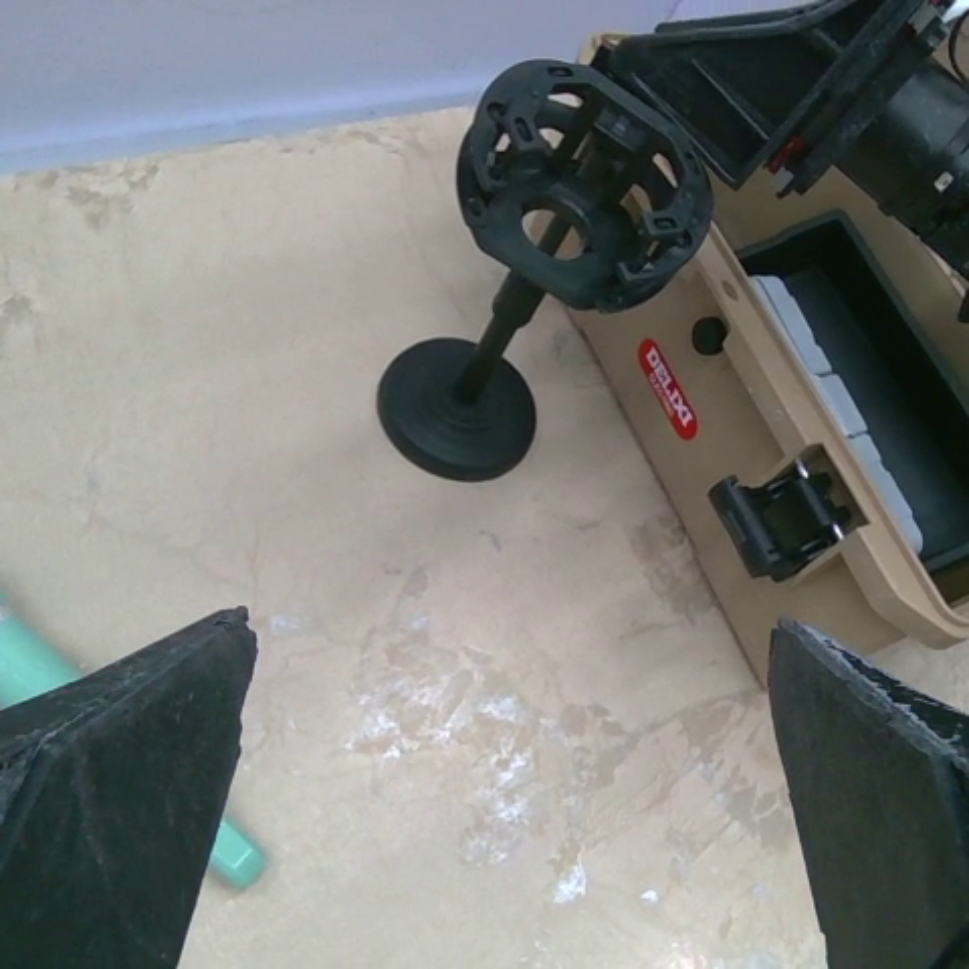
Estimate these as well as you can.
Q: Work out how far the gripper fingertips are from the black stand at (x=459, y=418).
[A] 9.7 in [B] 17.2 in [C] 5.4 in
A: B
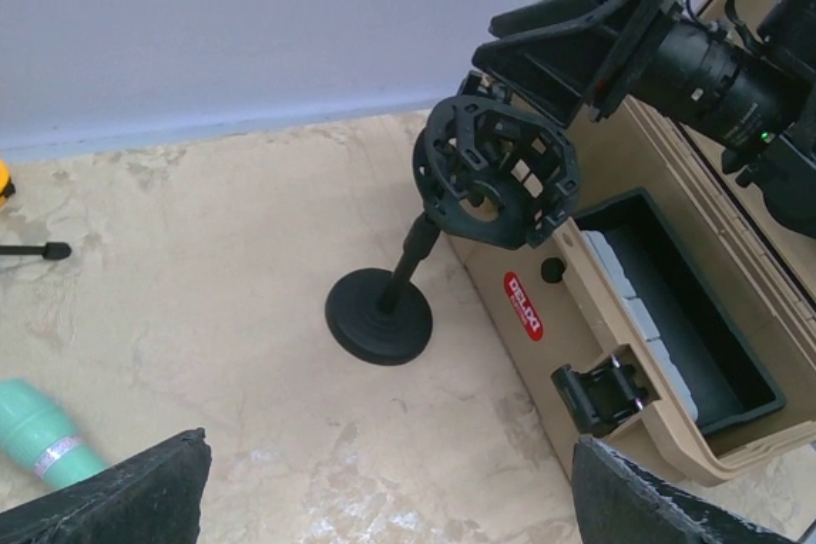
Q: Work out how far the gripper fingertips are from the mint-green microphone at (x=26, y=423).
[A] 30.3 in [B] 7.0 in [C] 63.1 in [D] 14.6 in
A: D
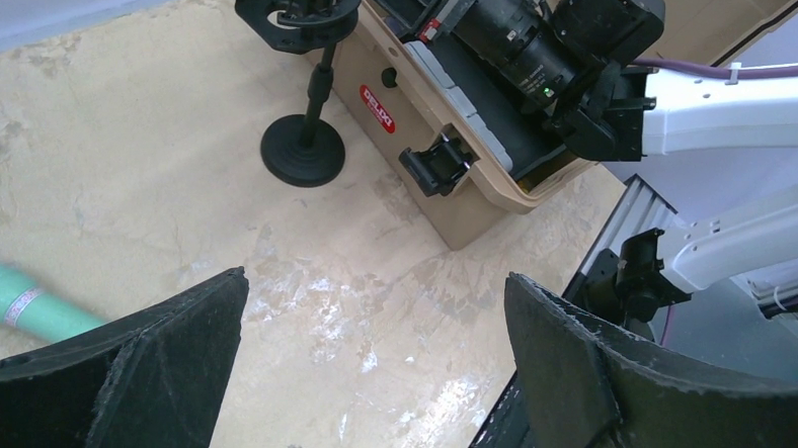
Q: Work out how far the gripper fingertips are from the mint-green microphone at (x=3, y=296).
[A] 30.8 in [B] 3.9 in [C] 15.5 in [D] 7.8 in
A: C
